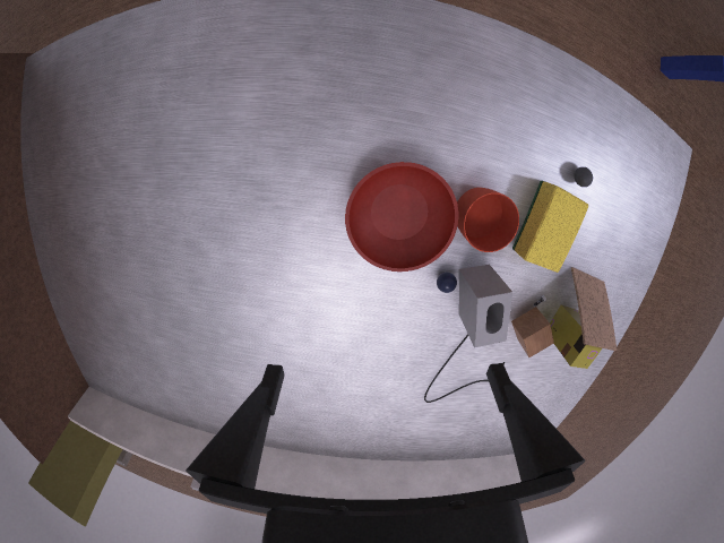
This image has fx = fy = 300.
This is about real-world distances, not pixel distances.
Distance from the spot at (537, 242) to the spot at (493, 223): 6.6 cm
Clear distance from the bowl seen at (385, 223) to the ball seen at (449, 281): 4.1 cm
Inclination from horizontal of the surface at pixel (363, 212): 38 degrees
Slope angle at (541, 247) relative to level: 0 degrees
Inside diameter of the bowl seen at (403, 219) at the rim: 12.2 cm
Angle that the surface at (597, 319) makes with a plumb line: 35 degrees
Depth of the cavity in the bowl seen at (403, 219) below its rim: 3.1 cm
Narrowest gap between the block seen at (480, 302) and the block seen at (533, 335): 5.7 cm
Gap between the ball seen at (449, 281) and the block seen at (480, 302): 0.8 cm
